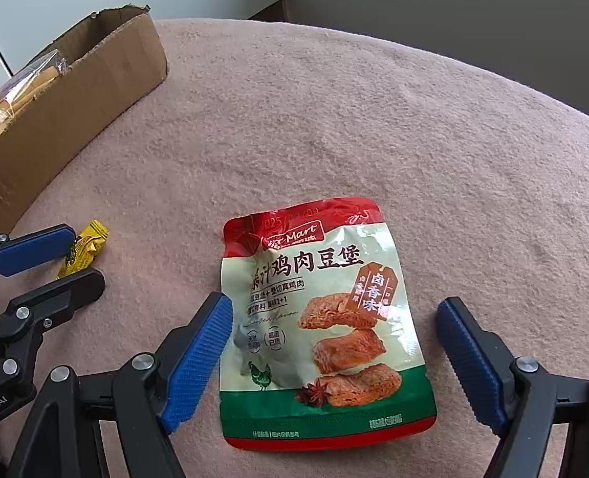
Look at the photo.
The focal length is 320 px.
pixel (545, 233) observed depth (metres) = 0.118
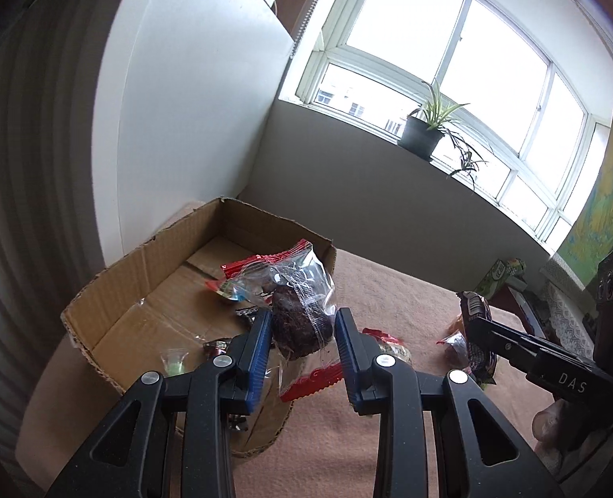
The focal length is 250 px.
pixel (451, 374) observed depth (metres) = 0.064
